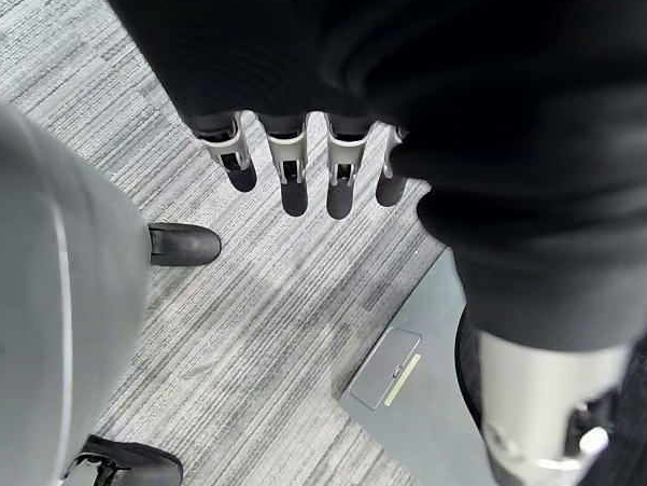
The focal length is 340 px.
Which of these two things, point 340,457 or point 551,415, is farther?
point 340,457

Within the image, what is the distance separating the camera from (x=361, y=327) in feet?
1.960

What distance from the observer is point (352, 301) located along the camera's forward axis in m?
0.597

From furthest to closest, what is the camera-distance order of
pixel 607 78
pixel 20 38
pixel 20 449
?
pixel 20 38
pixel 20 449
pixel 607 78

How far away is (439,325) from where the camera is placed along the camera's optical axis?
50.0cm

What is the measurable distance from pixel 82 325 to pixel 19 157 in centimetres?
9.3

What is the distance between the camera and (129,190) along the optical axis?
1.686 ft

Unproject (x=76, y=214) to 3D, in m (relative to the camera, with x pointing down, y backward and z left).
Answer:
(-0.016, -0.197, 0.142)

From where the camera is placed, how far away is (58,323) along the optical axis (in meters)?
0.172

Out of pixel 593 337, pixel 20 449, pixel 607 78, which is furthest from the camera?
pixel 20 449

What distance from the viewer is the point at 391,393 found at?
47.5 cm

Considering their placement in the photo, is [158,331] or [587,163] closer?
[587,163]

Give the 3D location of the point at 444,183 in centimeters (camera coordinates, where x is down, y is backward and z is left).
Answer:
(-1.1, -6.2, -2.2)

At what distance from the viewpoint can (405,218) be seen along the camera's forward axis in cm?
63.7

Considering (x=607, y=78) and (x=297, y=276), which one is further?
(x=297, y=276)

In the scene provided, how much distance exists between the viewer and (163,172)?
0.528 meters

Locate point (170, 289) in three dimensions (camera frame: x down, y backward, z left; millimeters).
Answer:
(71, -513, 233)

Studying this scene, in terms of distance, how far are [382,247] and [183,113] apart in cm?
54.8

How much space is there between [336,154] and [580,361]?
0.110m

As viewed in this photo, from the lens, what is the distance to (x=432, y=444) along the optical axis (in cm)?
37.5

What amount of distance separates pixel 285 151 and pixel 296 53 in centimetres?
7.8

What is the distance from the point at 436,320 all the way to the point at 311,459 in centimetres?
31.9

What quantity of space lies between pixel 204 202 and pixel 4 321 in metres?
0.418
